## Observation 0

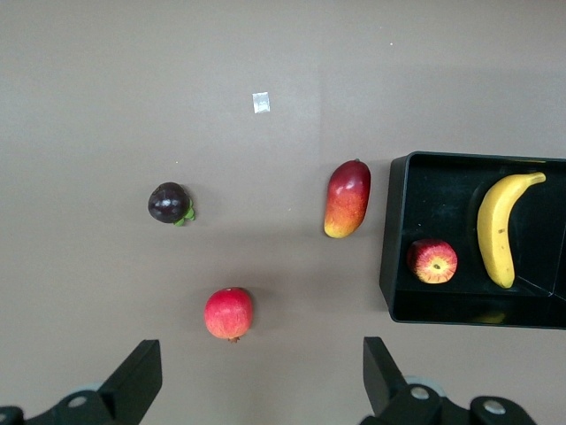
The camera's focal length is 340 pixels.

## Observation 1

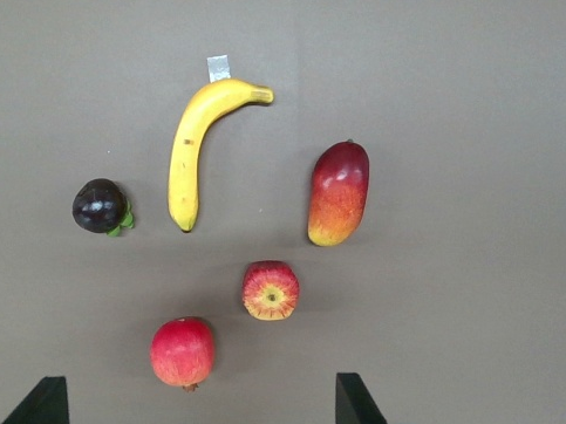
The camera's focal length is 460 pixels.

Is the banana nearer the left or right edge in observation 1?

Left

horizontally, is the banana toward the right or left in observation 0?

Right

